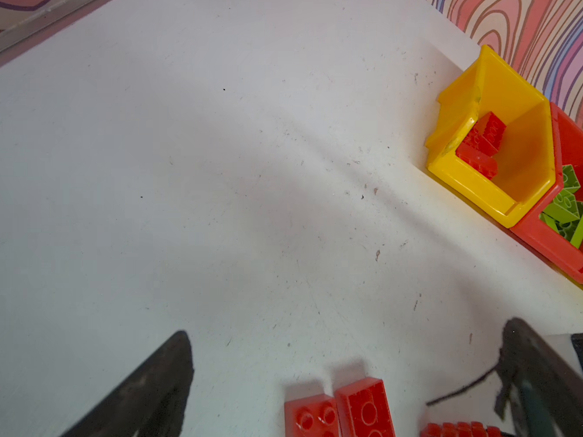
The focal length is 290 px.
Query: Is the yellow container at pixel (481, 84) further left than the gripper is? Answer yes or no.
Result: No.
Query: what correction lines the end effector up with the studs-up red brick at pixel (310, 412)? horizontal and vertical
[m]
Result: Left 0.007 m, down 0.123 m.
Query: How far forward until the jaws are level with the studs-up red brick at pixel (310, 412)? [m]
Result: 0.046 m.
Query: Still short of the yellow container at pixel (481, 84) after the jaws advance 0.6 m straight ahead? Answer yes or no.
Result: No.
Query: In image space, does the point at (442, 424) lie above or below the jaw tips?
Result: Below.
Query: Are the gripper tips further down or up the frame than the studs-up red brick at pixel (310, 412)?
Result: Up.
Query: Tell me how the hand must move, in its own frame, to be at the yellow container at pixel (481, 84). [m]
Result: Right 0.185 m, up 0.031 m, forward 0.282 m.
